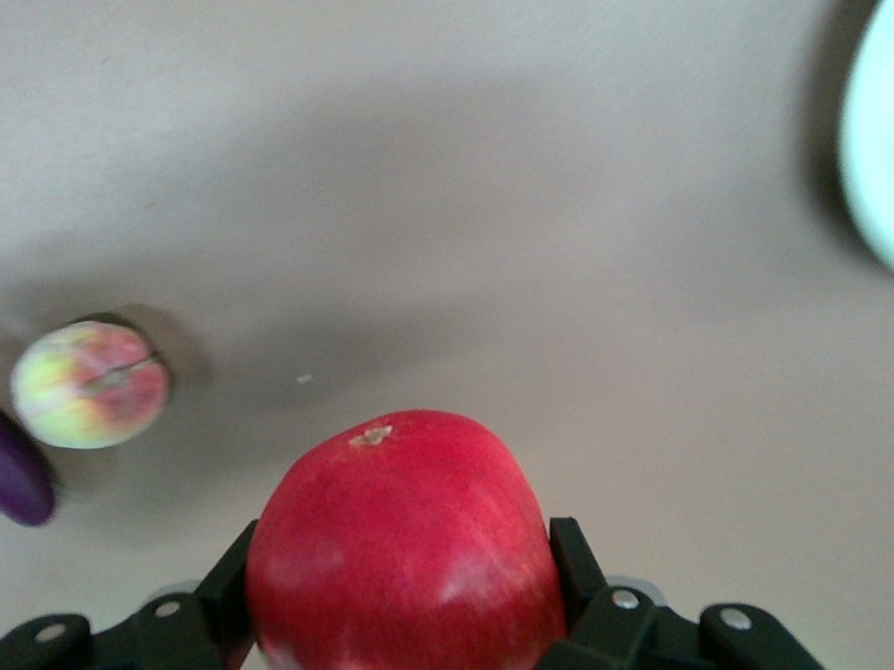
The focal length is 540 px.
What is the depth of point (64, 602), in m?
0.502
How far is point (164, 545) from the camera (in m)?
0.458
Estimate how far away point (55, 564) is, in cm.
47.9
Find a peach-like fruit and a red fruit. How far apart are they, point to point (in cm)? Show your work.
Peach-like fruit: at (91, 384), depth ≈ 31.1 cm
Red fruit: at (405, 545), depth ≈ 10.3 cm
Offset across the image ≈ 20.0 cm
Depth offset = 31.1 − 10.3 = 20.8 cm
Total distance = √(offset across the image² + depth offset²) = √(20.0² + 20.8²) = 28.9 cm
